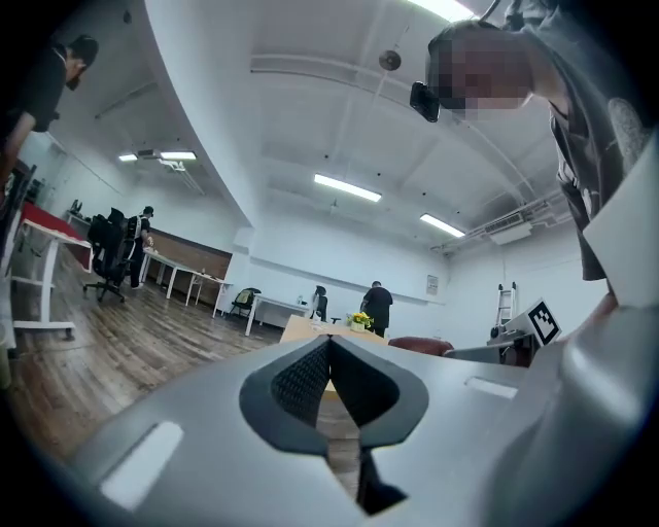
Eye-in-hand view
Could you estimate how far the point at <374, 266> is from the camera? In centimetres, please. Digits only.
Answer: 371.1
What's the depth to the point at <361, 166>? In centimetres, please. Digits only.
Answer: 254.2
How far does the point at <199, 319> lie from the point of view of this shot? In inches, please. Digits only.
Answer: 81.8
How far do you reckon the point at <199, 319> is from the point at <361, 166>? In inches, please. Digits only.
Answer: 153.5
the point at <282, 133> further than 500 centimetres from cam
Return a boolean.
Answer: false
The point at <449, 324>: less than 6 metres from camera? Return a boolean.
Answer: true
